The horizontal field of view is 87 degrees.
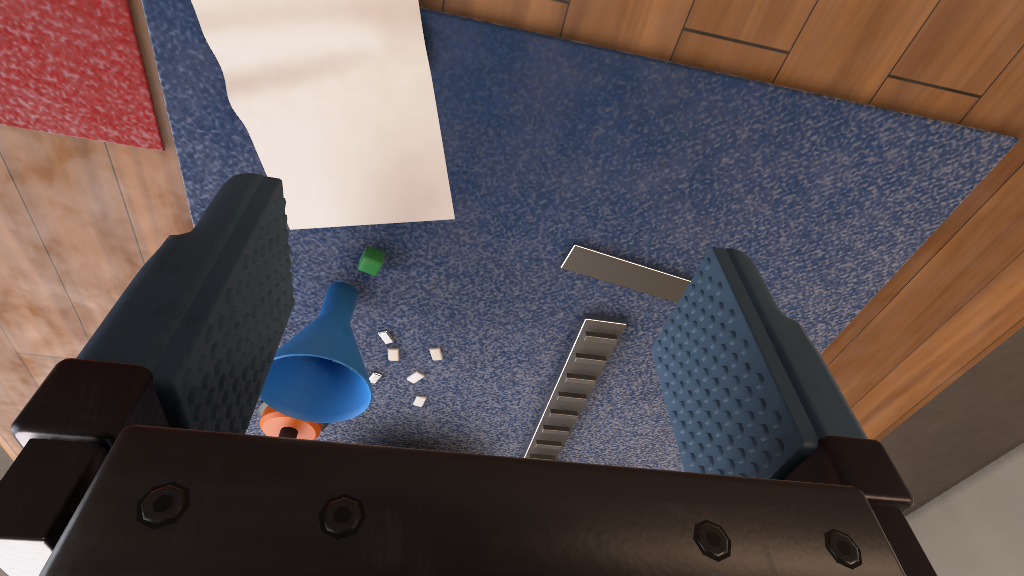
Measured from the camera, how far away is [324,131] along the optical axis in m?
0.455

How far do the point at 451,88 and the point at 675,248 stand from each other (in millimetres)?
273

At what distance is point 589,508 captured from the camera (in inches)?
2.55

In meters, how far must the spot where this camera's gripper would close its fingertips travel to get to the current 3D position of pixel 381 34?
0.337

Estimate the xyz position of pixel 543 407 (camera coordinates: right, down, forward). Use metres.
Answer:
(0.043, 0.162, 0.734)

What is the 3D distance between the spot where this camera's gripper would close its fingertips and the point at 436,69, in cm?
34.0

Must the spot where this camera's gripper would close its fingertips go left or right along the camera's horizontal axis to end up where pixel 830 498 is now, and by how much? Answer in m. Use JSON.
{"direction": "right", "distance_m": 0.047}

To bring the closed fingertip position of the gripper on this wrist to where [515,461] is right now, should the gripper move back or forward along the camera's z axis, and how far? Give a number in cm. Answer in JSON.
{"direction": "back", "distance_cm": 6.4}

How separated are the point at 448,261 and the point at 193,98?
0.846 ft

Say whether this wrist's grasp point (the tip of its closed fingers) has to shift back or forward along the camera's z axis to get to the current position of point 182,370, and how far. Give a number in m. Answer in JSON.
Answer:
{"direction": "back", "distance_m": 0.056}

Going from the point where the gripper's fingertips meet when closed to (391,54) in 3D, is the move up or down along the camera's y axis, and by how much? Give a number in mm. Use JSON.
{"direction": "up", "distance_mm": 172}

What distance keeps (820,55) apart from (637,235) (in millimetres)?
209

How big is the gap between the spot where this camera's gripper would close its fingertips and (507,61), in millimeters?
336

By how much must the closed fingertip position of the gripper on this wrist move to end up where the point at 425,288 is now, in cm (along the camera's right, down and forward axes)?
(-8.9, 0.3, 45.1)

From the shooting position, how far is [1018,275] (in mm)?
600

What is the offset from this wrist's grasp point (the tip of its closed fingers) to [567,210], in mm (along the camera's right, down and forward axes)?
(57, -71, 386)

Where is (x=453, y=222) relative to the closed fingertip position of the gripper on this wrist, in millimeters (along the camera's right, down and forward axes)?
(-52, -60, 392)

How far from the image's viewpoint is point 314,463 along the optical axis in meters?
0.062

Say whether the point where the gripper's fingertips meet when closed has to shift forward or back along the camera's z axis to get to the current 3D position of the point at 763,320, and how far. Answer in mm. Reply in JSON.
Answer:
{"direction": "back", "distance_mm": 22}

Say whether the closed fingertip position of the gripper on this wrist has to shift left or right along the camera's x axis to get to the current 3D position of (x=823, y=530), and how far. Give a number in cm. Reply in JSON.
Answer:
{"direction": "right", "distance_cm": 4.4}
